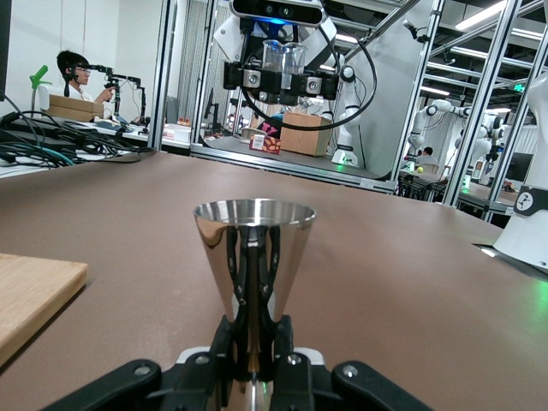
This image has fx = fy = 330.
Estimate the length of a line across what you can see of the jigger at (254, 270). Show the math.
True size ≈ 7.5 cm
Edges: (254, 199), (254, 379)
Apparent size = 379 - 199 = 180 px
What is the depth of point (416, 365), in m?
0.27
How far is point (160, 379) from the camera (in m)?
0.11
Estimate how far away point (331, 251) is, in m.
0.52
